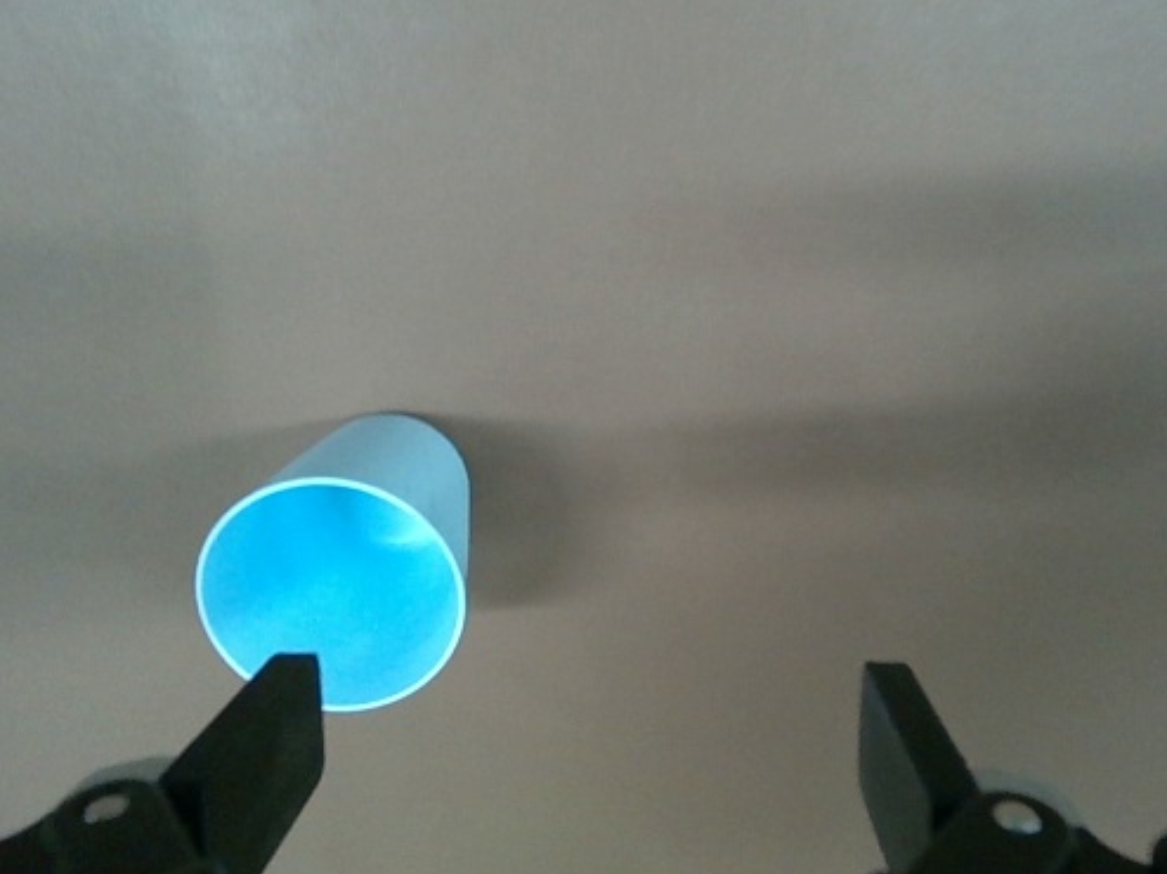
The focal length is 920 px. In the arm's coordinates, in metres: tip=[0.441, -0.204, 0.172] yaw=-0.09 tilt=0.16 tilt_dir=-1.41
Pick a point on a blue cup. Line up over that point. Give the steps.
Blue cup: pixel (341, 565)
Where the gripper would land: (601, 414)
Error right in the picture ≈ -0.092 m
Error up in the picture ≈ -0.043 m
Picture right, in the arm's axes = (cos(yaw), sin(yaw)) = (cos(-0.09), sin(-0.09)) = (0.996, -0.090)
Picture up, in the arm's axes = (-sin(yaw), cos(yaw)) = (0.090, 0.996)
Move = error right * picture right + error up * picture up = -0.092 * (0.996, -0.090) + (-0.043) * (0.090, 0.996) = (-0.096, -0.035) m
Target = tip + move = (0.441, -0.204) + (-0.096, -0.035) = (0.345, -0.239) m
Distance to move = sqrt((-0.096)^2 + (-0.035)^2) = 0.102 m
Lined up already (within 0.02 m)? 0.102 >= 0.02, so no
